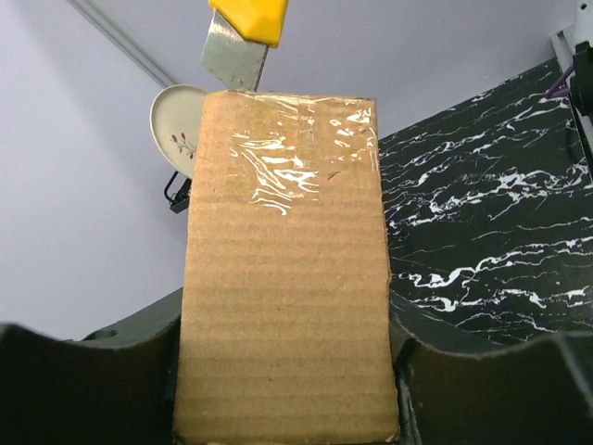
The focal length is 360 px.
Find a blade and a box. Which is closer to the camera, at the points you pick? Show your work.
Blade: at (231, 57), depth ~ 10.7 cm
Box: at (286, 297), depth ~ 8.5 cm
Depths: 8.5 < 10.7
Answer: box
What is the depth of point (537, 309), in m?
0.41
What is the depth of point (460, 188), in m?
0.59
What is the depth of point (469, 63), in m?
0.71
